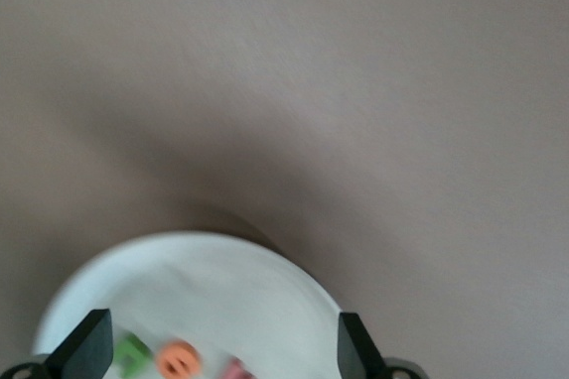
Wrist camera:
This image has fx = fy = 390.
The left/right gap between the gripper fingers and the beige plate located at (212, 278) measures 1.4 cm to the left.
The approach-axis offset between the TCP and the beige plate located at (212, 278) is 7.4 cm.
